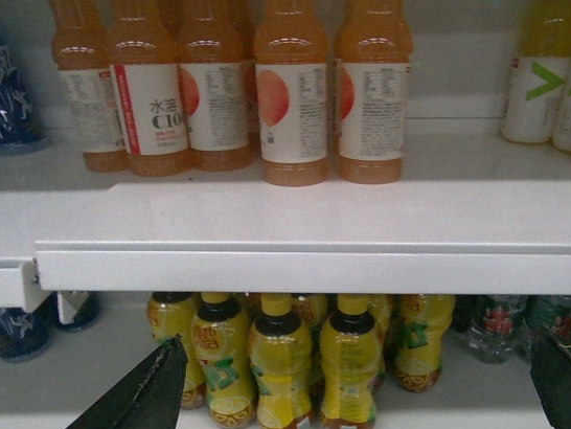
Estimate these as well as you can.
By my estimate, the yellow tea bottles located at (278, 366) are 0.421 m from the camera.
Relative to where the jaws point in the wrist view, the yellow tea bottles located at (278, 366) are 0.236 m down.
With respect to the fingers, the yellow tea bottles located at (278, 366) are located on the left.
